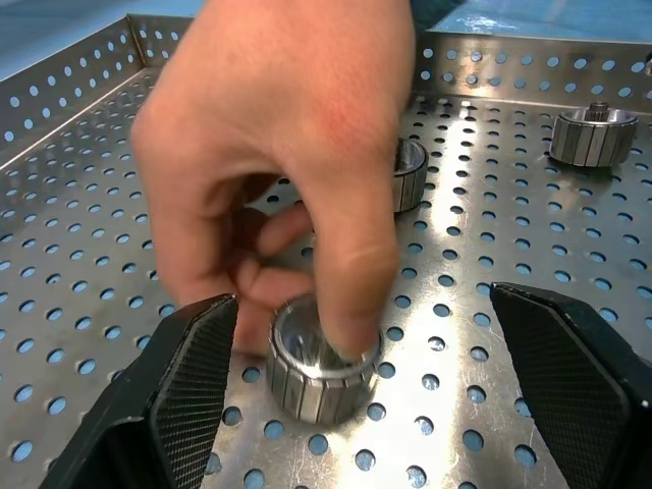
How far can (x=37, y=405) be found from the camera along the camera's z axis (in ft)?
0.47

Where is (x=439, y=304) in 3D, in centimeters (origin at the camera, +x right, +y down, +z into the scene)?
(4.7, 2.4, 16.8)

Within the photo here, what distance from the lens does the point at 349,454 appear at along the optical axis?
0.419 feet

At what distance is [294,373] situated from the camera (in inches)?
4.83

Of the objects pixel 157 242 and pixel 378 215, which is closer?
pixel 378 215

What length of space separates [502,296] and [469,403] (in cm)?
5.8

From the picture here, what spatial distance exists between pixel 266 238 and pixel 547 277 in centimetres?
12.3

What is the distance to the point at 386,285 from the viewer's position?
100mm

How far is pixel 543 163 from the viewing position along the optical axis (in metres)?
0.23

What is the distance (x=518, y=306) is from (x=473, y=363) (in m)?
0.07

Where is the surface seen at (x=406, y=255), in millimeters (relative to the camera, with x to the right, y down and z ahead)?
(38, 4, 187)

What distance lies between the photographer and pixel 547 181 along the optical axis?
0.22 metres

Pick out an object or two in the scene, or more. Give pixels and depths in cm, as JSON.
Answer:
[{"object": "roller", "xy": [318, 372], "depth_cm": 12.2}]

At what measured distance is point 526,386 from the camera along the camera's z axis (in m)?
0.09

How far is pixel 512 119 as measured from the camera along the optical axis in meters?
0.26

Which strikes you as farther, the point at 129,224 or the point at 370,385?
the point at 129,224

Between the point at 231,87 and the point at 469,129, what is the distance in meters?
0.20

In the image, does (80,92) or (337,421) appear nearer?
(337,421)
